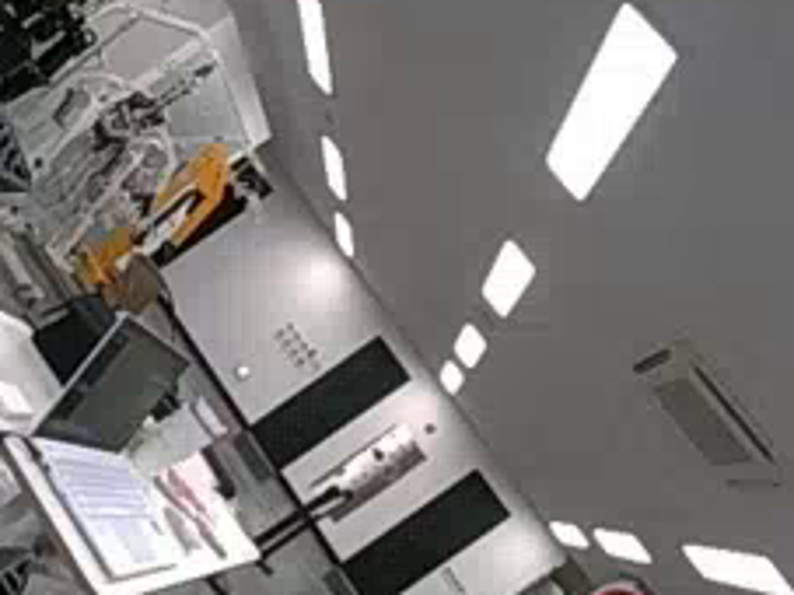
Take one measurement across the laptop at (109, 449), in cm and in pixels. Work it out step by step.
Physical size ≈ 34.9 cm
Edge pixels: (105, 568), (114, 326)
Apparent size = sqrt((114 - 105)^2 + (568 - 326)^2) = 242 px
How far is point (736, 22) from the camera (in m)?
2.22
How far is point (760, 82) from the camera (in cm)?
228.1
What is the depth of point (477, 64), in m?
3.79
